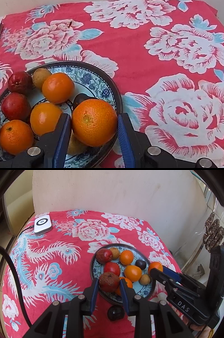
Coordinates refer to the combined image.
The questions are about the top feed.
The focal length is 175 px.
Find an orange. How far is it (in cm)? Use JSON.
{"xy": [94, 122], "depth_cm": 10.9}
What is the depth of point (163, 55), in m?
0.216
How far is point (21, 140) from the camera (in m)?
0.135
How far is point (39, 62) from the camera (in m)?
0.243
